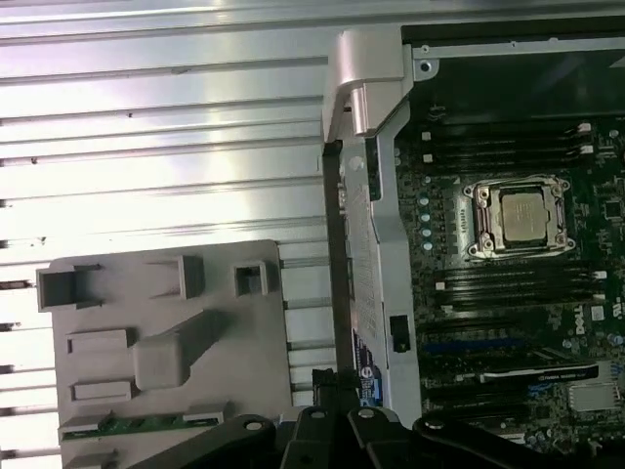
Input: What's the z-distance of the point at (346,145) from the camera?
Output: 31.6 cm.
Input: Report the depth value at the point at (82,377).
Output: 35.7 cm.
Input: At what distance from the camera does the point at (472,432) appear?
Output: 10.6 cm.
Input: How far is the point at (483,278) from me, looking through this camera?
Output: 35.7 cm.
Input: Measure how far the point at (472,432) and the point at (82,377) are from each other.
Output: 36.8 cm.
